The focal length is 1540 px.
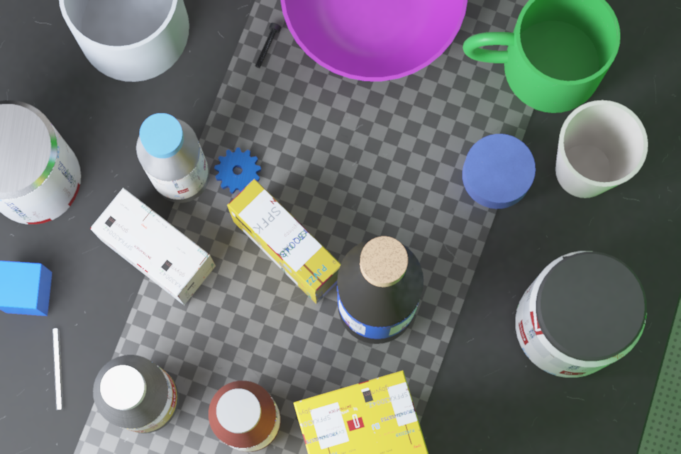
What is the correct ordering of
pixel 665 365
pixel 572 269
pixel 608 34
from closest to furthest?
1. pixel 572 269
2. pixel 608 34
3. pixel 665 365

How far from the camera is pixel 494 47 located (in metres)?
1.243

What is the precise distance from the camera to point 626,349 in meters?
1.086

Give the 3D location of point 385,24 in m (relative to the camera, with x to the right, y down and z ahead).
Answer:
(0.036, -0.163, 1.242)

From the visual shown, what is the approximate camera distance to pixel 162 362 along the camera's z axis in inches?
47.18

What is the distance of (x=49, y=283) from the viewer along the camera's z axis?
3.954 feet

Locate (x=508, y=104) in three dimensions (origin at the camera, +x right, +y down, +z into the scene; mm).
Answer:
(134, -98, 1234)

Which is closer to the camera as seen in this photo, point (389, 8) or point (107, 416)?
point (107, 416)

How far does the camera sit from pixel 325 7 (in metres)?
1.245

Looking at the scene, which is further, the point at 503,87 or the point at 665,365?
the point at 665,365

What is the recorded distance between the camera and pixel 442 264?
121.2cm

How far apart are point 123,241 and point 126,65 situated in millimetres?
141

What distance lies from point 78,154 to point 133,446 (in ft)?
0.774

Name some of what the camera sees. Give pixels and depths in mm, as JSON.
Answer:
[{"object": "bolt", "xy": [268, 42], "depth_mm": 1237}, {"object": "block", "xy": [24, 288], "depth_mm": 1166}]

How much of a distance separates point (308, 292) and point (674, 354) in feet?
2.979

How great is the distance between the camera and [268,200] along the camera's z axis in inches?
45.24

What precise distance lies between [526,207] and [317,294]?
18.8 cm

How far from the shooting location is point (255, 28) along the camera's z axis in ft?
4.088
